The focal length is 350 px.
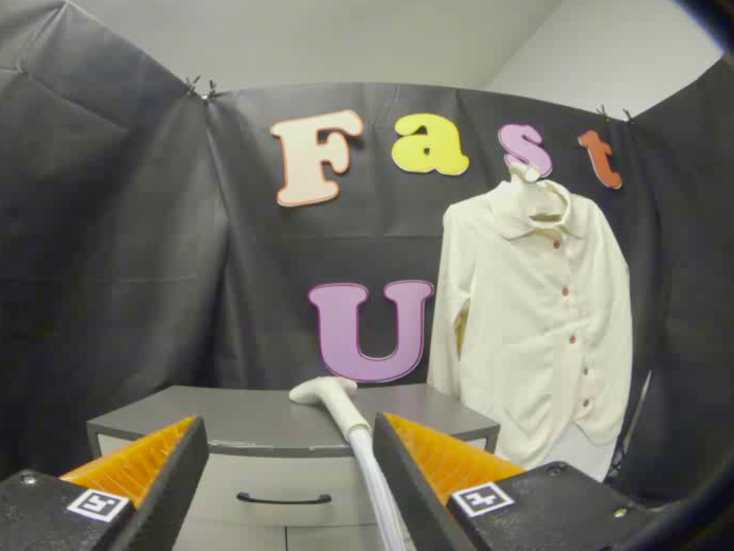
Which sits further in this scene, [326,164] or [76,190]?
[326,164]

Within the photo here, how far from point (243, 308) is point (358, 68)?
1.86 meters

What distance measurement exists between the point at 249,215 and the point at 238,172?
0.519ft

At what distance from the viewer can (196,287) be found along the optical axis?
2.275 ft

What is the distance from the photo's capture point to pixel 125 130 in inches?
21.53

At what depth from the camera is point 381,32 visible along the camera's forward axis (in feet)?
5.48

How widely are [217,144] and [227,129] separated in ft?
0.22

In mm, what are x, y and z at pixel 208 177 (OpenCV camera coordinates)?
(-418, -308, 830)

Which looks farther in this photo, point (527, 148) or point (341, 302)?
point (527, 148)

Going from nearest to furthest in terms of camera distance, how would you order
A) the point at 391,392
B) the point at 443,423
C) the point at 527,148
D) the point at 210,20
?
the point at 443,423 < the point at 391,392 < the point at 527,148 < the point at 210,20

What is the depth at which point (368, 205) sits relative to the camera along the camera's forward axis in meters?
0.91

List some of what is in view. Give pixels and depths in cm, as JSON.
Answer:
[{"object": "grey cabinet", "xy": [249, 421], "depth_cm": 41.6}, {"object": "cream button-up shirt", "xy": [540, 324], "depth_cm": 55.1}]

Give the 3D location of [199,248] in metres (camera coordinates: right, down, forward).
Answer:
(-0.382, -0.072, 0.730)

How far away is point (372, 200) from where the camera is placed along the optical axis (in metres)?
0.91

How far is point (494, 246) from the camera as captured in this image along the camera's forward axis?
584 mm

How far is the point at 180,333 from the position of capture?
63.2 cm

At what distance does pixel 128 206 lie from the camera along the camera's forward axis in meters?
0.57

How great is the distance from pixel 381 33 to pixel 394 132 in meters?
1.43
